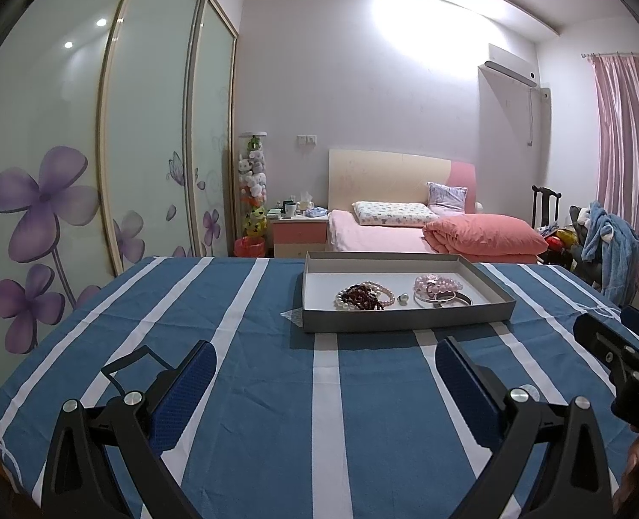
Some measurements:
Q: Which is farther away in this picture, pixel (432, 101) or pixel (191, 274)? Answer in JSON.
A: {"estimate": "pixel (432, 101)"}
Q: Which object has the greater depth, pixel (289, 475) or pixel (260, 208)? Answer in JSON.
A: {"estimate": "pixel (260, 208)"}
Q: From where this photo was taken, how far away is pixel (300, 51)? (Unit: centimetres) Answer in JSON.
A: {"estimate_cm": 186}
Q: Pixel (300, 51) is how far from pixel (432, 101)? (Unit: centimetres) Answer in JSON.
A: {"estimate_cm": 131}
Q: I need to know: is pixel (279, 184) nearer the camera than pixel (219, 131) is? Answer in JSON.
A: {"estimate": false}
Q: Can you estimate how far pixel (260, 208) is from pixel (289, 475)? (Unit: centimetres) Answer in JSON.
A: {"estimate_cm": 219}
